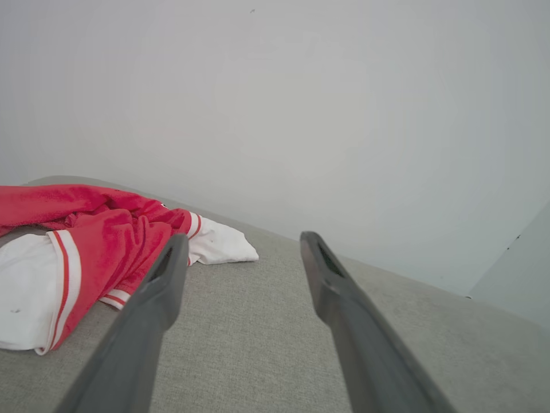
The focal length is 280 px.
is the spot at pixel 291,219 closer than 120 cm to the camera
yep

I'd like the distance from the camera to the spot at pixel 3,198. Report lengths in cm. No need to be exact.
28

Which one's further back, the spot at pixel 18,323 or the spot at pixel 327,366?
spot at pixel 327,366

